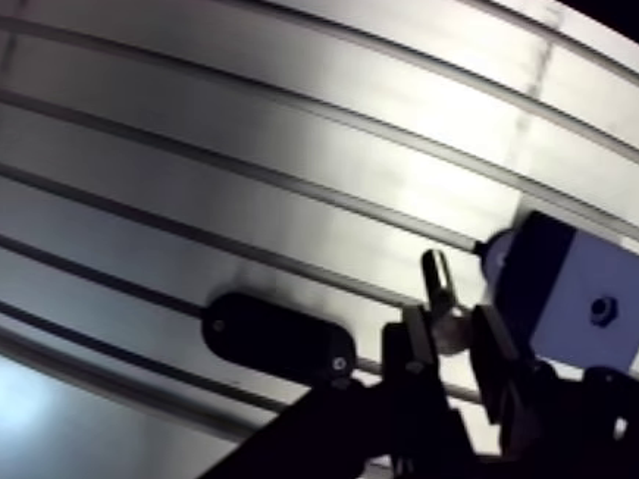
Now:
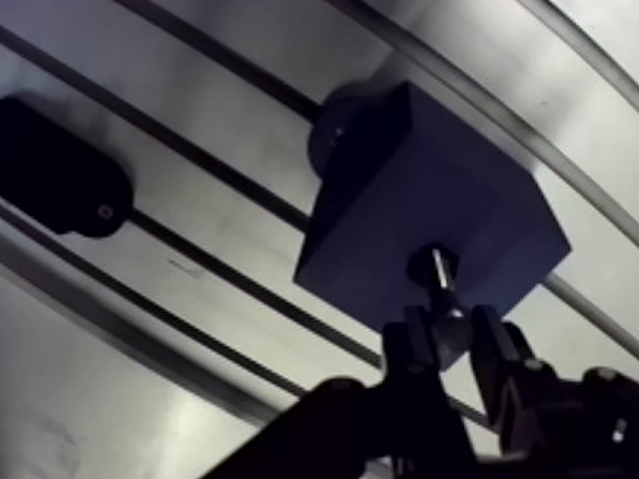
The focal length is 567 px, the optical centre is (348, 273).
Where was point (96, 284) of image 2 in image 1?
hidden
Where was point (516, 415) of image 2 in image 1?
on the gripper
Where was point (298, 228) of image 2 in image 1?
hidden
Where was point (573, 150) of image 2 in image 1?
out of view
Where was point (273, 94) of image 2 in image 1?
[450, 244]
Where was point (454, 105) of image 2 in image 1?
[565, 217]
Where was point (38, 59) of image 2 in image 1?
[252, 257]
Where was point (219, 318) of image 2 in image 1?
hidden
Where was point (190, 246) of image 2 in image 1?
hidden
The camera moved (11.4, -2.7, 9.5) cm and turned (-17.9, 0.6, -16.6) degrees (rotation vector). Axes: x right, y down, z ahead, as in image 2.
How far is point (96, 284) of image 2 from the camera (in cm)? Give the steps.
In image 1: hidden, so can't triangulate
Estimated depth ≈ 30.9 cm
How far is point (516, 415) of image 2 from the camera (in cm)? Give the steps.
In image 1: it moves with the camera, so can't triangulate
Estimated depth ≈ 13.0 cm
